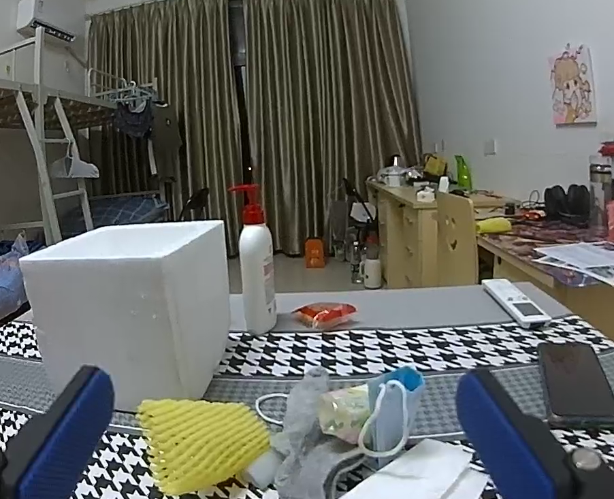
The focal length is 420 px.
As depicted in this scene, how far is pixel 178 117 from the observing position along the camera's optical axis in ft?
12.68

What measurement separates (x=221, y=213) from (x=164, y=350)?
12.535 feet

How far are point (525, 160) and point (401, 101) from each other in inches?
87.64

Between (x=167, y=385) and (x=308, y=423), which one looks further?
(x=167, y=385)

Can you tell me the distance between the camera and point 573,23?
3.947 ft

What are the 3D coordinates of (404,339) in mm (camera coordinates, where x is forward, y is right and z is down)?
(521, 126, 115)

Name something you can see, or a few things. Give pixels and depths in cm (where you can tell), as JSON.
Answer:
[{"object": "grey sock", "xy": [307, 460], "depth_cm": 27.8}, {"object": "yellow foam net", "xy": [201, 433]}, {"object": "white foam box", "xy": [133, 303], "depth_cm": 33.7}, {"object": "red snack packet", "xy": [323, 313], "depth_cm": 56.3}, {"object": "black phone", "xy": [576, 383], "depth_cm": 34.6}, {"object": "blue face mask", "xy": [391, 407], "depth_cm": 26.8}]

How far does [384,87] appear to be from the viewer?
379.9cm

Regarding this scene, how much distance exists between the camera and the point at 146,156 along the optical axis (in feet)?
12.93

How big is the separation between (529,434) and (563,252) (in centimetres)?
98.1

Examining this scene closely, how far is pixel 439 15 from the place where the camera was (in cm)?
276.2

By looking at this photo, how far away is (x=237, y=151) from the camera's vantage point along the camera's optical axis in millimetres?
3956

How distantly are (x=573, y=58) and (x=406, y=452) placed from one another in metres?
1.65

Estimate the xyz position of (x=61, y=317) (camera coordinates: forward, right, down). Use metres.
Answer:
(0.348, -0.235, 0.066)

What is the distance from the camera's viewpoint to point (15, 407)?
35.3 centimetres

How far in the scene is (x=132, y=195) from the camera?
3.81 meters

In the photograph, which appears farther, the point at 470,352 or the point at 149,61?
the point at 149,61
